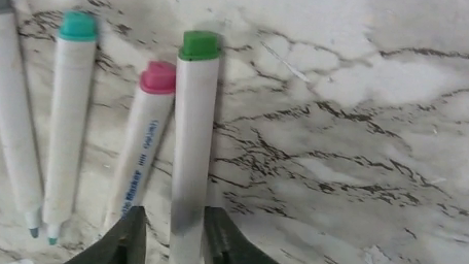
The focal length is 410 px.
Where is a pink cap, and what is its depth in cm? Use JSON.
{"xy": [158, 76], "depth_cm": 12.9}
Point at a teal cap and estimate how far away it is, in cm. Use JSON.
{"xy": [79, 25], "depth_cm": 13.3}
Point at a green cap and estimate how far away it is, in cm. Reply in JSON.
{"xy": [200, 43], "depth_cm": 12.0}
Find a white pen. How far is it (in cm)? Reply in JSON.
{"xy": [197, 64], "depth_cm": 12.1}
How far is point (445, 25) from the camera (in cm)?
10.1
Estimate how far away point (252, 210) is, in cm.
15.0
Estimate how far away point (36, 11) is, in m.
0.146
